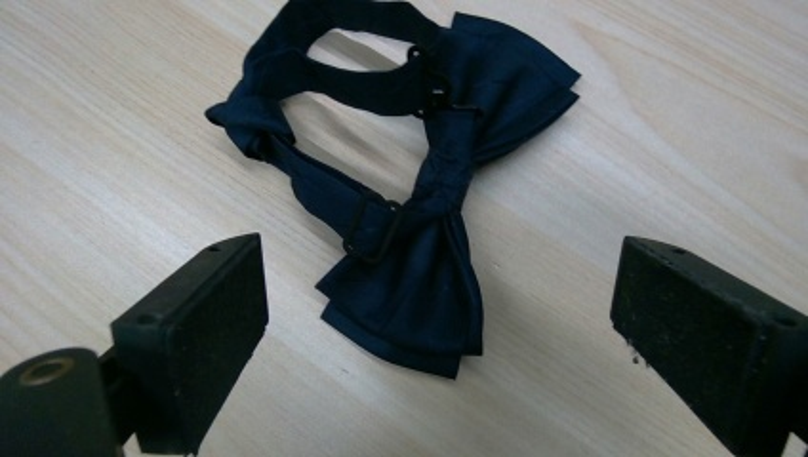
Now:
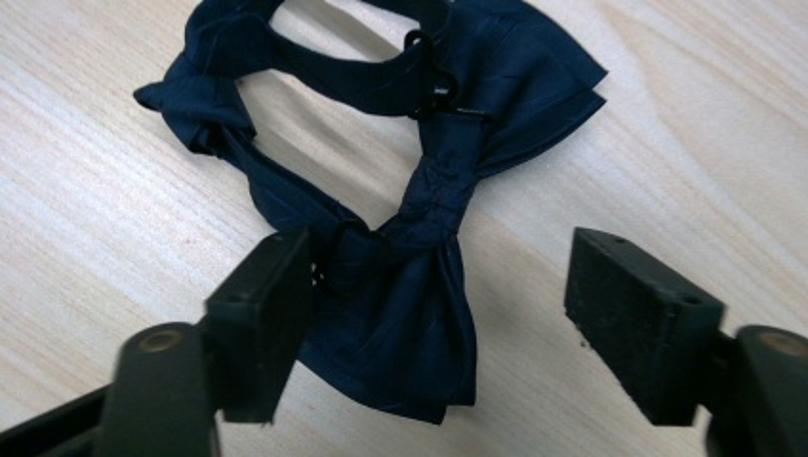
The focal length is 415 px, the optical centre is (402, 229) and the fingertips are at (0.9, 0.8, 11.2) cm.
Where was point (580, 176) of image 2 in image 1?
[566, 162]
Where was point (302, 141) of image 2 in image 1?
[332, 147]
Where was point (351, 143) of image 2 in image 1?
[372, 146]
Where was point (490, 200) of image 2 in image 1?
[489, 186]
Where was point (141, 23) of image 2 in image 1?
[209, 65]
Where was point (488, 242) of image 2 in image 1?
[490, 221]
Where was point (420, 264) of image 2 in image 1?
[430, 232]
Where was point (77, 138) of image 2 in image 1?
[159, 154]
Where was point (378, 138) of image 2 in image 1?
[393, 140]
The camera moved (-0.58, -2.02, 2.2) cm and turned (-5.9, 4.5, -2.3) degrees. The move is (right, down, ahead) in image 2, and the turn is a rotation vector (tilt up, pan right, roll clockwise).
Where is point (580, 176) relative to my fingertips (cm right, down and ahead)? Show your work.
In image 1: (566, 162)
Lens distortion: small
Without the rotation = (566, 162) rotated by (5.9, -4.5, 2.3) degrees = (536, 126)
Shift in y = 126 - 176 = -50 px
Pixels from centre = 126 - 229 = -103 px
Depth = (focal length × move down - pixels from centre × move ahead) / shift = (415 × (-2.02) - (-103) × 2.2) / (-50) = (-838.3 - (-226.6)) / (-50) = -611.7 / (-50) = 12.2 cm
Right of the camera = (x - centre x) × depth / focal length = (580 - 402) × 12.2 / 415 = 5.2 cm
Down from the camera = (y - centre y) × depth / focal length = (176 - 229) × 12.2 / 415 = -1.6 cm
Offset = (right, down, depth) - fingertips = (5.2, -1.6, 12.2) - (0.9, 0.8, 11.2) = (4.3, -2.4, 1.0) cm
Would closing now pinch that exact spot? no
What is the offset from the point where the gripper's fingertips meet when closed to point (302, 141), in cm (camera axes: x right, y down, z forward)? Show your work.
In image 1: (332, 147)
Lens distortion: small
Without the rotation = (332, 147) rotated by (5.9, -4.5, 2.3) degrees = (300, 96)
Shift in y = 96 - 141 = -45 px
Pixels from centre = 96 - 229 = -133 px
Depth = (focal length × move down - pixels from centre × move ahead) / shift = (415 × (-2.02) - (-133) × 2.2) / (-45) = (-838.3 - (-292.6)) / (-45) = -545.7 / (-45) = 12.1 cm
Right of the camera = (x - centre x) × depth / focal length = (302 - 402) × 12.1 / 415 = -2.9 cm
Down from the camera = (y - centre y) × depth / focal length = (141 - 229) × 12.1 / 415 = -2.6 cm
Offset = (right, down, depth) - fingertips = (-2.9, -2.6, 12.1) - (0.9, 0.8, 11.2) = (-3.8, -3.4, 0.9) cm
Would closing now pinch that exact spot? no
